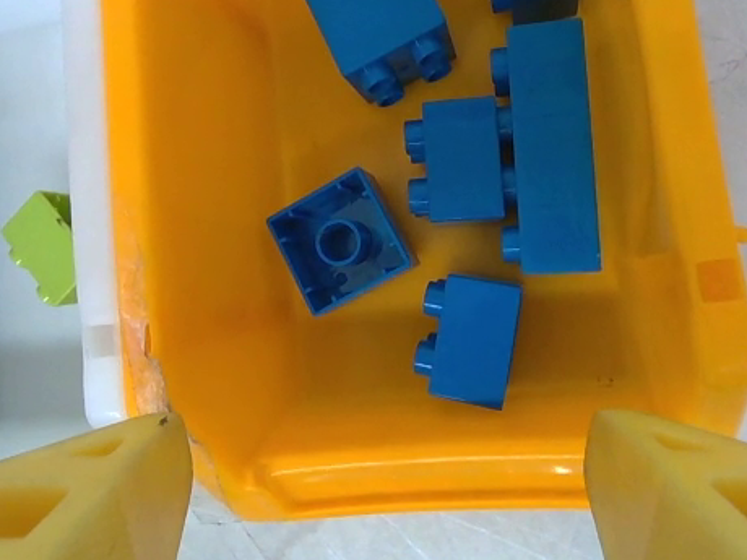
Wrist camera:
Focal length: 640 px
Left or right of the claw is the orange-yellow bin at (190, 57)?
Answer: Left
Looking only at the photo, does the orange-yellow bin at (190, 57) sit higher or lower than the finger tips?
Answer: Higher
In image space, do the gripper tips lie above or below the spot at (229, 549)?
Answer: Above
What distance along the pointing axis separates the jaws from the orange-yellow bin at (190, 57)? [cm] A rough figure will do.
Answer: 9 centimeters
